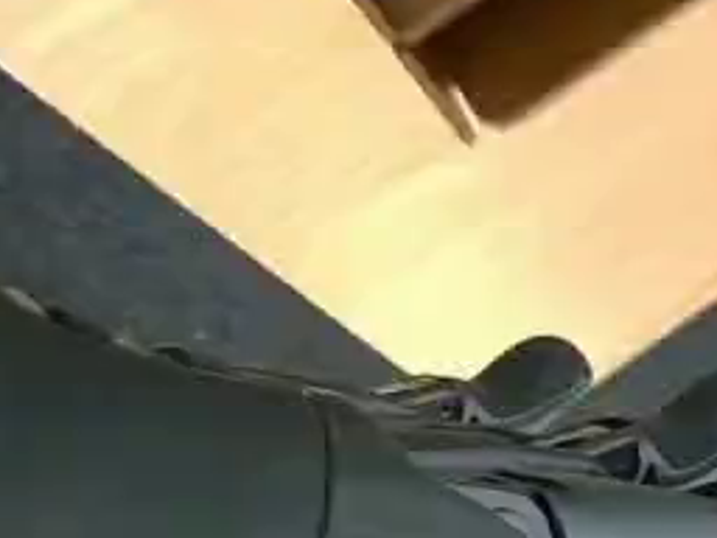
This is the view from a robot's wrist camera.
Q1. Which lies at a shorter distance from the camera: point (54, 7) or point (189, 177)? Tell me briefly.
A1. Comparing point (54, 7) and point (189, 177), the smaller distance from the camera belongs to point (54, 7).

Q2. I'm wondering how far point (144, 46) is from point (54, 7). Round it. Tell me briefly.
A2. The estimated distance from point (144, 46) to point (54, 7) is 0.03 m.

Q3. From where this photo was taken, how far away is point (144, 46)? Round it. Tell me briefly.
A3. The camera is separated from point (144, 46) by 0.44 m.

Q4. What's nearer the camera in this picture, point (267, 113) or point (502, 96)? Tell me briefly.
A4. Of point (267, 113) and point (502, 96), the camera is closer to point (502, 96).

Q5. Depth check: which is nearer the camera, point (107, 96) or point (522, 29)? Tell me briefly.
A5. Of point (107, 96) and point (522, 29), the camera is closer to point (522, 29).

